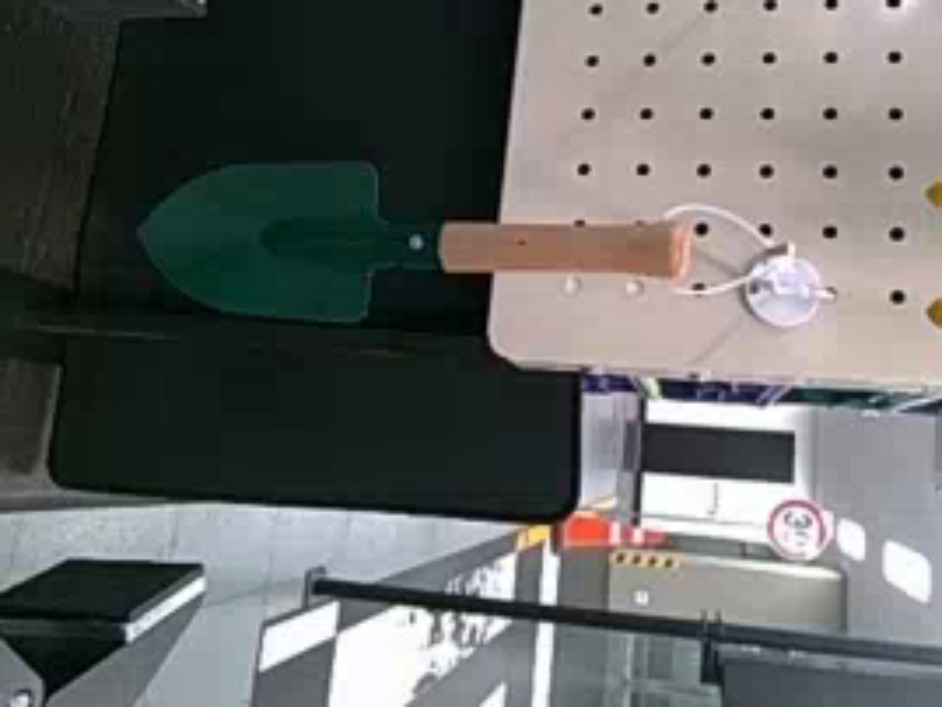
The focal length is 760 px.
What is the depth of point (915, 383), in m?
0.324
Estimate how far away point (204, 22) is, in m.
0.450
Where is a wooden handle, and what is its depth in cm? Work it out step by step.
Location: (628, 250)
Endpoints: (442, 252), (691, 252)
Size in pixels = 691 - 442 = 249 px
Actual size: about 8.8 cm
Distance = focal length * actual size / size in pixels = 760 * 8.8 / 249 = 26.9 cm
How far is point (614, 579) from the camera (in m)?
4.246
